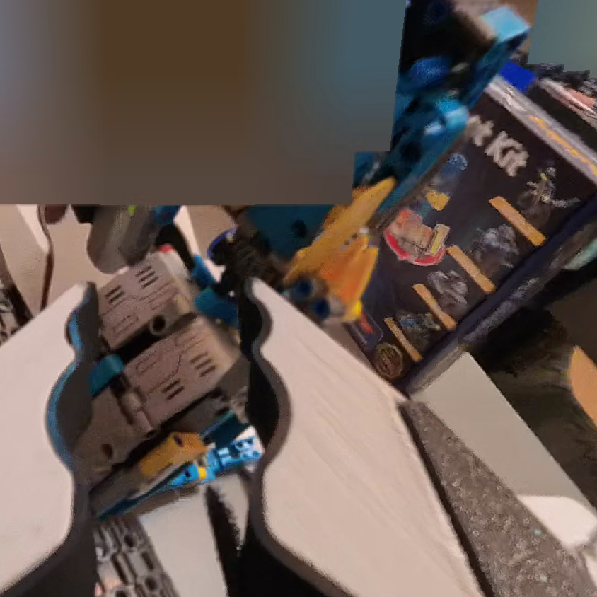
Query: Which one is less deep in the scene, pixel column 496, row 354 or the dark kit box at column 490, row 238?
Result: the dark kit box at column 490, row 238
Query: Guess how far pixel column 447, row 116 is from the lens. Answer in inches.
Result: 5.6 inches
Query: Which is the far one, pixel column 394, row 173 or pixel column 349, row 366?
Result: pixel column 394, row 173
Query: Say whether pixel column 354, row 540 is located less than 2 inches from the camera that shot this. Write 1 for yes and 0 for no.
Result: 0
